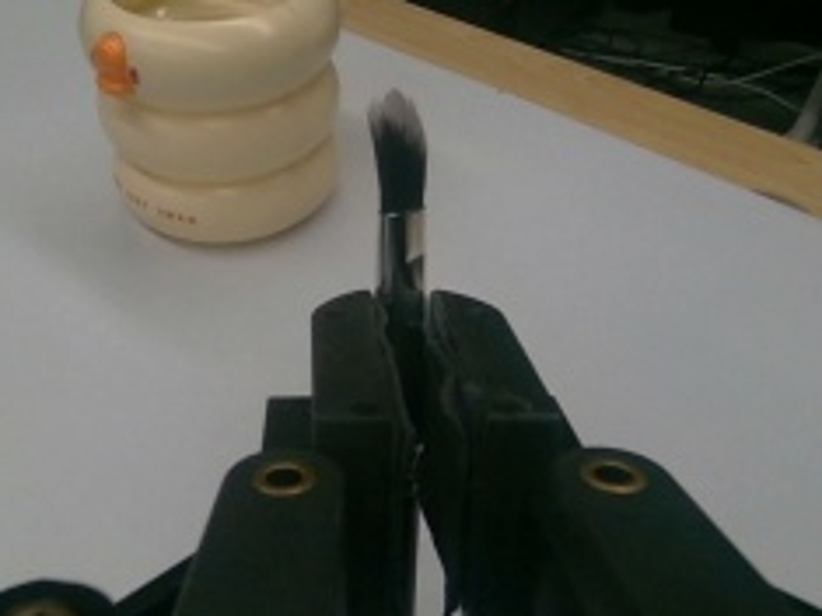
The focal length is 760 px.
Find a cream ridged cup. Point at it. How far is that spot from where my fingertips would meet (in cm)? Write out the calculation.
Where the fingertips would meet: at (394, 352), depth: about 11.2 cm
Cream ridged cup: at (239, 138), depth: about 29.5 cm
Forward = object depth - fingertip depth = 29.5 - 11.2 = 18.3 cm
Right of the fingertips: about -4.6 cm
Down from the fingertips: about -7.2 cm
Straight-line distance = sqrt(forward^2 + right^2 + down^2) = sqrt(18.3^2 + (-4.6)^2 + (-7.2)^2) = 20.2 cm
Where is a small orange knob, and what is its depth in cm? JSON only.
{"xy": [117, 78], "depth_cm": 27.6}
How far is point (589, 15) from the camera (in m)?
1.97
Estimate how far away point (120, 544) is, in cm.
23.4
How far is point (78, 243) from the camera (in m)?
0.34
